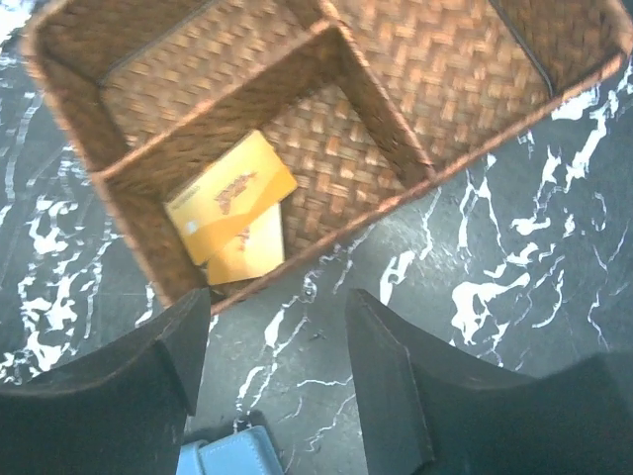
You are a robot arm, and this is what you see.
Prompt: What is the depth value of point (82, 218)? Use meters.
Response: Around 0.301 meters.

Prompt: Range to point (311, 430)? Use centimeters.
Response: Around 29.2 centimeters.

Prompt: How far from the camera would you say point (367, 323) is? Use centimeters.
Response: Around 11.2 centimeters.

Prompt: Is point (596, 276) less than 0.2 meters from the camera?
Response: No.

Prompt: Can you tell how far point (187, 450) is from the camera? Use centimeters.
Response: Around 27.8 centimeters.

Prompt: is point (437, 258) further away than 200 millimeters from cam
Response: Yes.

